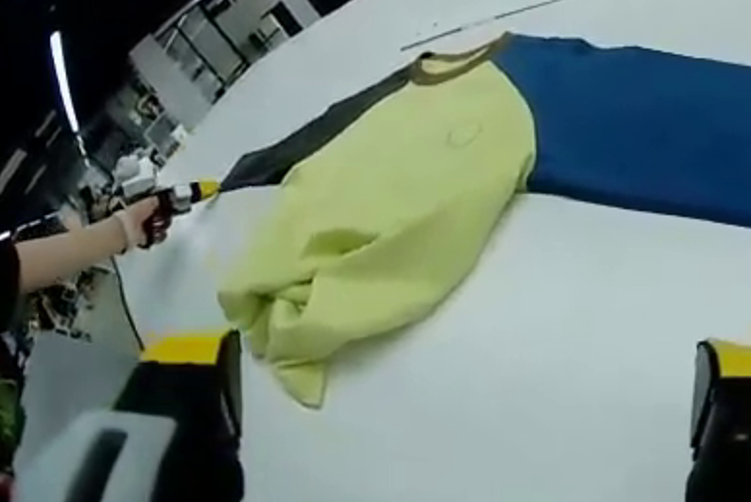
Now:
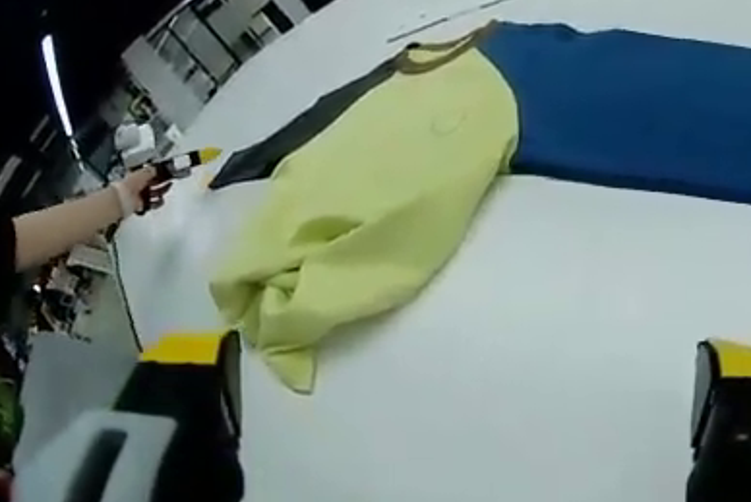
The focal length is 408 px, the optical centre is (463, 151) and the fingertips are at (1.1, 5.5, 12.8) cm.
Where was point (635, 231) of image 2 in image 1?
[651, 254]
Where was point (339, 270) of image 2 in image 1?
[352, 284]
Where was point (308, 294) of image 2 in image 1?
[320, 309]
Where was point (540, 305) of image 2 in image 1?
[556, 326]
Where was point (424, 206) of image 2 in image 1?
[440, 221]
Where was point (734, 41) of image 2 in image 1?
[749, 62]
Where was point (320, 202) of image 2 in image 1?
[333, 213]
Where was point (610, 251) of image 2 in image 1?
[626, 273]
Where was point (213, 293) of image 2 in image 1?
[222, 303]
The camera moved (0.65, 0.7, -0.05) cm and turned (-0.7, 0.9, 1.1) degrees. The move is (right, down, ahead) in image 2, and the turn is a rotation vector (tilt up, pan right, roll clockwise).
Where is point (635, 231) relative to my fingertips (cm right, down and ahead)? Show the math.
In image 1: (651, 254)
Lens distortion: too large to triangulate
Depth ≈ 18.1 cm
Right of the camera ≈ 8.3 cm
Down from the camera ≈ 3.9 cm
From the fingertips = (right, down, depth) − fingertips = (8.3, 3.9, 18.1) − (1.1, 5.5, 12.8) = (7.2, -1.6, 5.3) cm
Between the fingers? no
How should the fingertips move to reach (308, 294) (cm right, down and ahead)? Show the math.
In image 1: (320, 309)
Lens distortion: large, but it has little effect on this depth
With the camera's turn undone = (320, 309) rotated by (0.7, -0.9, -1.1) degrees = (316, 307)
Shift in y = 307 − 294 = 13 px
Pixels from centre = 307 − 151 = 156 px
Depth = (focal length × move down − pixels from centre × move ahead) ÷ shift = (408 × 0.7 − 156 × (-0.05)) ÷ 13 = (285.6 − (-7.8)) ÷ 13 = 293.4 ÷ 13 = 22.6 cm
Right of the camera ≈ -9.5 cm
Down from the camera ≈ 8.8 cm
From the fingertips = (right, down, depth) − fingertips = (-9.5, 8.8, 22.6) − (1.1, 5.5, 12.8) = (-10.6, 3.3, 9.8) cm
Between the fingers? no
